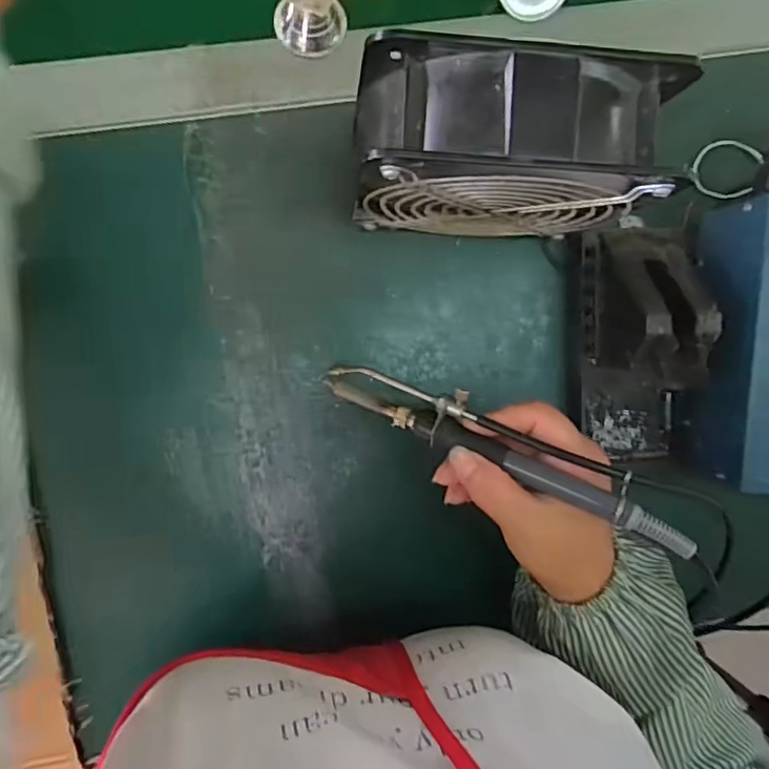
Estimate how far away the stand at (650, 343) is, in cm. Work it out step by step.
Edges: (648, 228), (648, 457)
Physical size across the line of sight ≈ 14.5 cm
Size in the image = 457 − 228 = 229 px
Focal length ≈ 600 px
Distance from the camera = focal length × physical size / size in the image = 600 × 14.5 / 229 = 38.0 cm
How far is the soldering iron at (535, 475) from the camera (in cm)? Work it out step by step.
Edges: (326, 374), (696, 543)
Physical size across the line of sight ≈ 21.0 cm
Size in the image = √((696 − 326)² + (543 − 374)²) = 407 px
Distance from the camera = focal length × physical size / size in the image = 600 × 21.0 / 407 = 31.0 cm
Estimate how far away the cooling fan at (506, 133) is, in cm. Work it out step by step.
Edges: (355, 148), (677, 175)
Physical size across the line of sight ≈ 17.4 cm
Size in the image = √((677 − 355)² + (175 − 148)²) = 323 px
Distance from the camera = focal length × physical size / size in the image = 600 × 17.4 / 323 = 32.3 cm
